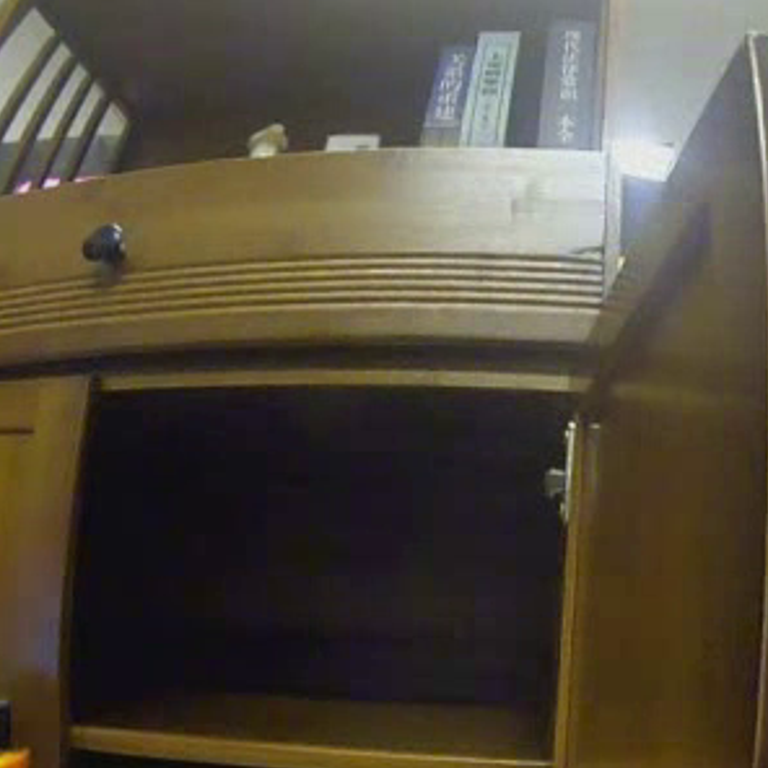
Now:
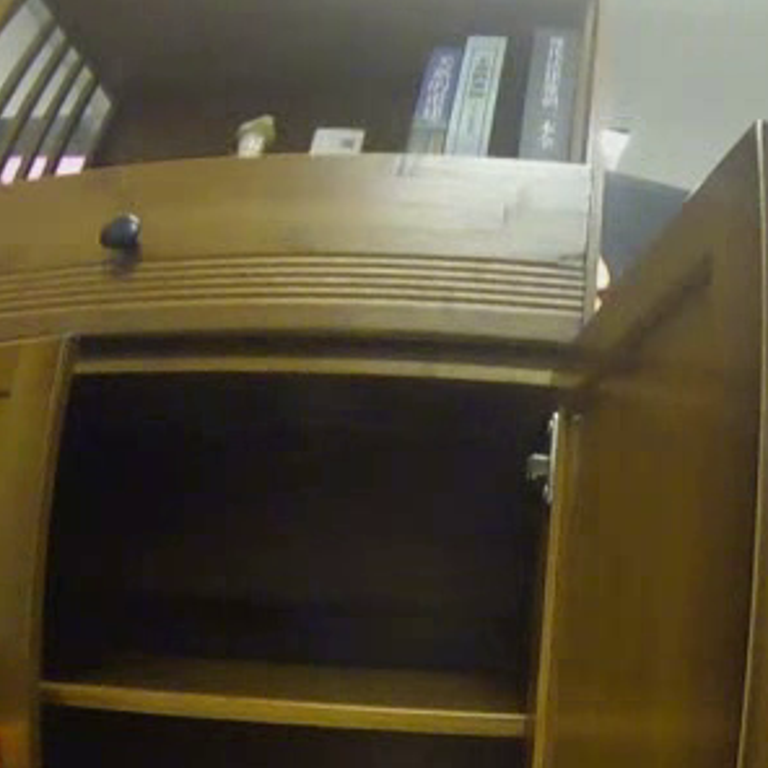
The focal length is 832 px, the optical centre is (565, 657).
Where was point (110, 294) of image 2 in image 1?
[111, 307]
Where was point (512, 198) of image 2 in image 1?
[520, 190]
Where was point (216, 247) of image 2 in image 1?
[214, 253]
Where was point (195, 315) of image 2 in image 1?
[196, 325]
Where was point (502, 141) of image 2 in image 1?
[518, 138]
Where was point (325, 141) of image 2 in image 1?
[336, 146]
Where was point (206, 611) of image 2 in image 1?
[232, 641]
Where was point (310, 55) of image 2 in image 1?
[321, 62]
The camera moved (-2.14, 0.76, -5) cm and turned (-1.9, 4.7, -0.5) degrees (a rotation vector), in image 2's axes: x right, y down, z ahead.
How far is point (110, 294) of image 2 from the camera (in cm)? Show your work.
Match in image 1: (111, 307)
Lens distortion: too large to triangulate
Depth by eye ~ 39.8 cm
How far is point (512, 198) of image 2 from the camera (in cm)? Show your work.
Match in image 1: (520, 190)
Lens distortion: too large to triangulate
Depth by eye ~ 43.0 cm
